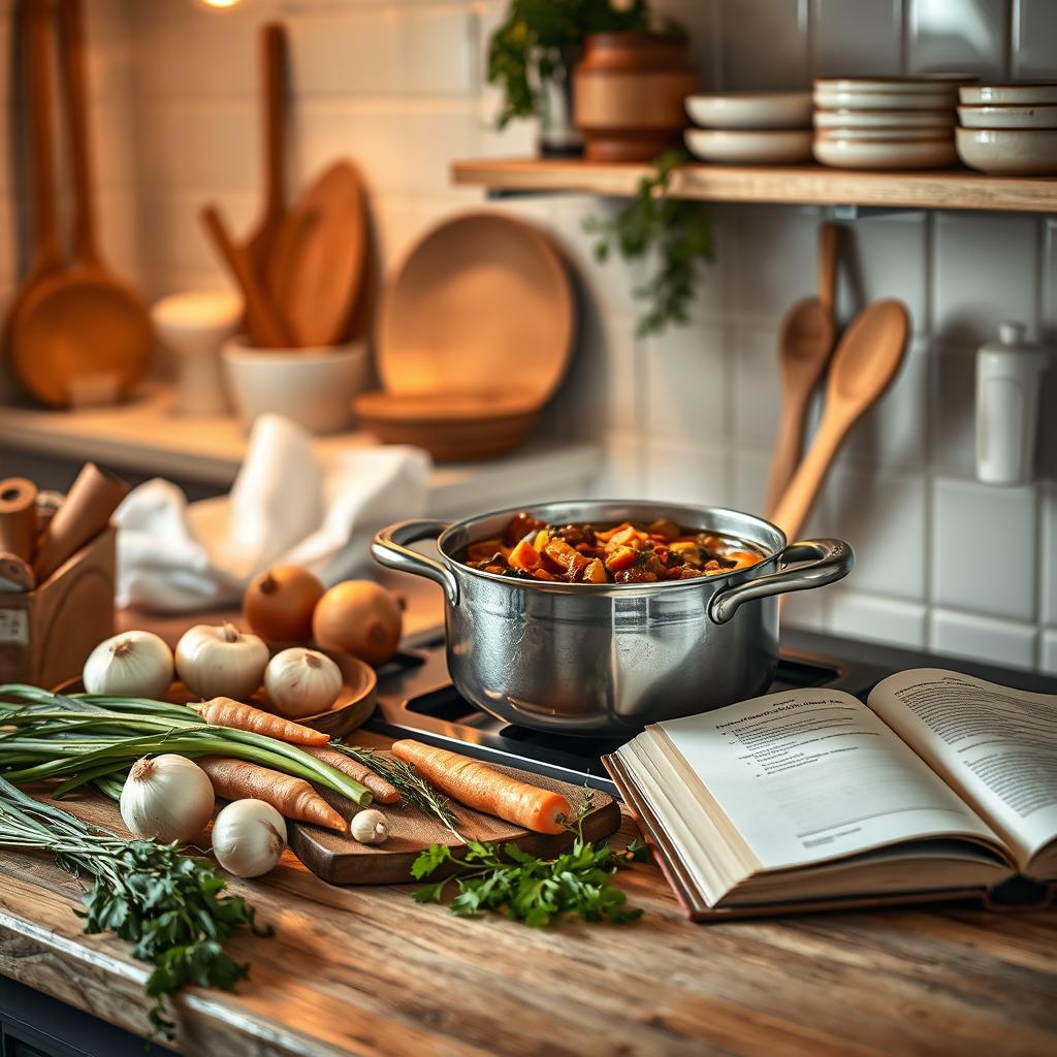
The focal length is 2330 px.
How far does the stainless steel pot near (612, 622) sit from the wooden serving bowl near (327, 719)?
I'd say 0.24 m.
What is the true length of the wooden serving bowl near (327, 719), not its size in pixels?
It's about 0.24 m long.
depth check: the white cloth towel vs the stainless steel pot, which is farther
The white cloth towel is the farther one.
In this picture, how far from the camera is the wooden serving bowl near (327, 719)?
1.72 m or so.
How big is the stainless steel pot along its longest side?
Looks like 0.34 m.
